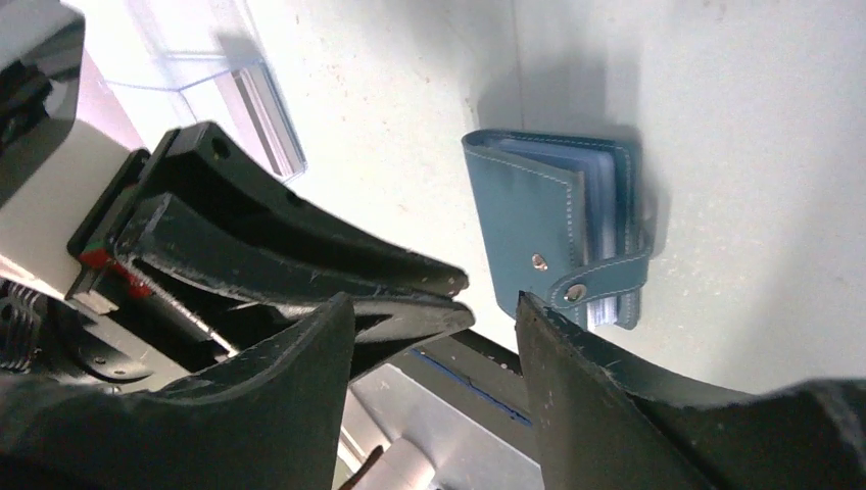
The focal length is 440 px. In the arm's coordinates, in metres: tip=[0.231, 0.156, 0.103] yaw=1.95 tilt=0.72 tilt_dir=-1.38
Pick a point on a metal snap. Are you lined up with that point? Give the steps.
Metal snap: pixel (575, 291)
Spot straight below the gripper: (542, 200)
Error right in the image ≈ 0.029 m
Error up in the image ≈ -0.024 m
Image right, in the arm's axes = (cos(yaw), sin(yaw)) = (cos(1.95), sin(1.95)) = (-0.370, 0.929)
Image up, in the arm's axes = (-sin(yaw), cos(yaw)) = (-0.929, -0.370)
Move = error right × image right + error up × image up = 0.029 × (-0.370, 0.929) + (-0.024) × (-0.929, -0.370) = (0.012, 0.036) m
Goal = tip + move = (0.231, 0.156) + (0.012, 0.036) = (0.243, 0.192) m
Length of the move = √(0.012² + 0.036²) = 0.038 m
Lined up (within 0.02 m)? 0.038 ≥ 0.02, so no
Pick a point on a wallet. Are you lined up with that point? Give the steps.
Wallet: pixel (555, 181)
Spot straight below the gripper: (542, 200)
Error right in the image ≈ 0.004 m
Error up in the image ≈ 0.011 m
Image right, in the arm's axes = (cos(yaw), sin(yaw)) = (cos(1.95), sin(1.95)) = (-0.370, 0.929)
Image up, in the arm's axes = (-sin(yaw), cos(yaw)) = (-0.929, -0.370)
Move = error right × image right + error up × image up = 0.004 × (-0.370, 0.929) + 0.011 × (-0.929, -0.370) = (-0.012, 0.000) m
Goal = tip + move = (0.231, 0.156) + (-0.012, 0.000) = (0.219, 0.156) m
Length of the move = √((-0.012)² + 0.000²) = 0.012 m
Lined up (within 0.02 m)? 0.012 < 0.02, so yes
